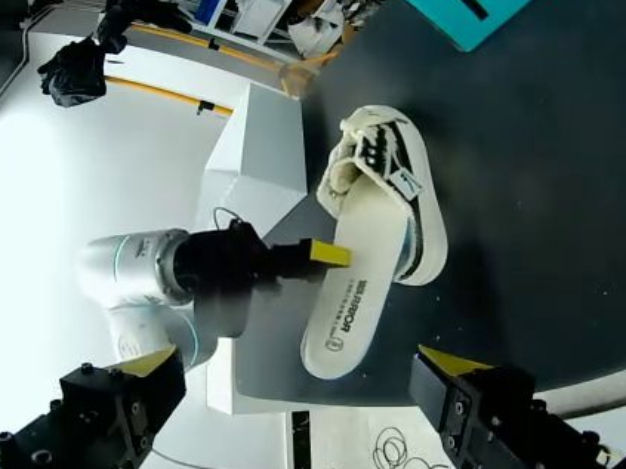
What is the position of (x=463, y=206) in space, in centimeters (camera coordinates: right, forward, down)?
(15.9, 30.1, -3.0)

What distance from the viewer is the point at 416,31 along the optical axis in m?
0.407

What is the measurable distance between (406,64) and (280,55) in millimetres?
2288

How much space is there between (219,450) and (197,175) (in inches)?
64.07

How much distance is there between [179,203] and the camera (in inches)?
66.63

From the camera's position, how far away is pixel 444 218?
32.1 centimetres

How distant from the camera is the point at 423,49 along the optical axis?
0.389 metres

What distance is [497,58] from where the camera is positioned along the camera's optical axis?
275 millimetres

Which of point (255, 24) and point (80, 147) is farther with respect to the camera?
point (255, 24)

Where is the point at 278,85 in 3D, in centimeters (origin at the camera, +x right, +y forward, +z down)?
(-26.3, 228.7, -119.7)

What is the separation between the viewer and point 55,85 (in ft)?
3.273

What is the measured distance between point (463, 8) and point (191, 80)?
2.151 m

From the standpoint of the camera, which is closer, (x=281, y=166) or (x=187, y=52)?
(x=281, y=166)

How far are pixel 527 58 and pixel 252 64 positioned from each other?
2.463m

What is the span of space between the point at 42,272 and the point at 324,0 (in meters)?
2.552

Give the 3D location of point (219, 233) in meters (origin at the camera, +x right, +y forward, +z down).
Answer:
(-0.101, 0.328, -0.002)

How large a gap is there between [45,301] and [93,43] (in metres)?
1.368

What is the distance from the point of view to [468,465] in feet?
0.185

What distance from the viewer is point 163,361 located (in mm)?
93

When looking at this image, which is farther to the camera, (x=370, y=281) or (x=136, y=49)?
(x=136, y=49)

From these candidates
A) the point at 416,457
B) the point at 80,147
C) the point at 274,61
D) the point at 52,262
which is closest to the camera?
the point at 416,457

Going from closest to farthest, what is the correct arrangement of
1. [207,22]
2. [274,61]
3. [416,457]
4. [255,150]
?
1. [255,150]
2. [416,457]
3. [207,22]
4. [274,61]

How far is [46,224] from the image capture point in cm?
123.2
